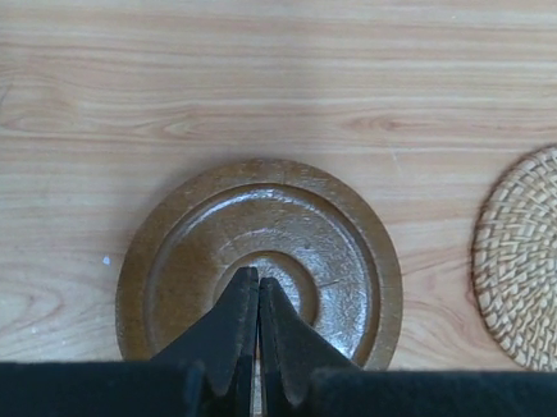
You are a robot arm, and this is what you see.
Range to point 78,187? In inches, please.
=> 6.9 inches
Range to point 158,154? In inches, please.
=> 7.2 inches
Find the depth of point 237,343. In inches, please.
=> 3.5 inches
Does point 496,13 lie beyond 4 inches of the camera?
=> yes
Range to point 526,337? In inches, please.
=> 8.7 inches
How far away from the viewer does point 155,239 sit? In inches, please.
=> 6.8 inches
distance point 158,154 and point 526,337
In inches, please.
=> 6.9 inches
